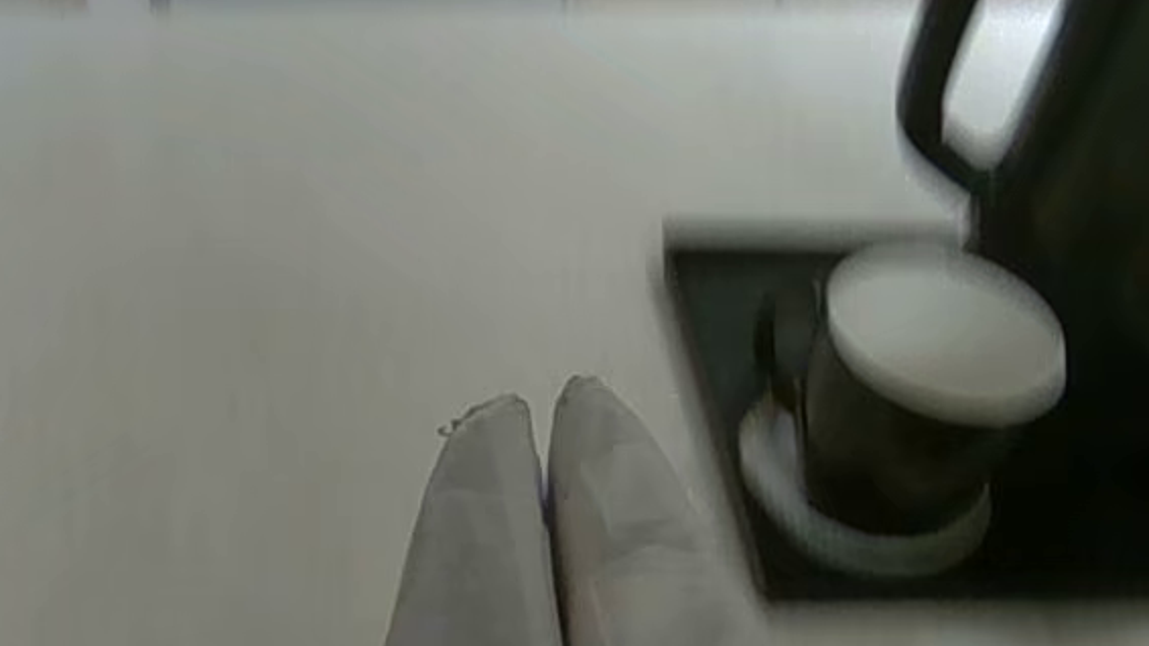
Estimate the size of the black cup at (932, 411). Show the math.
Physical span ≈ 11.1 cm
Endpoints: (872, 248), (969, 509)
Span in pixels = √((969 − 872)² + (509 − 248)²) = 278 px
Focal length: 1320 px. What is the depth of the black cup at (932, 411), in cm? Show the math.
Distance from the camera = focal length × physical span / span in pixels = 1320 × 11.1 / 278 = 52.7 cm
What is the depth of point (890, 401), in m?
0.488
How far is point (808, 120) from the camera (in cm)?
80.4
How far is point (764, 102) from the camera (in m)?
0.816
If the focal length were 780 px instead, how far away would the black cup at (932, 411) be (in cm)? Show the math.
Distance from the camera = focal length × physical span / span in pixels = 780 × 11.1 / 278 = 31.1 cm
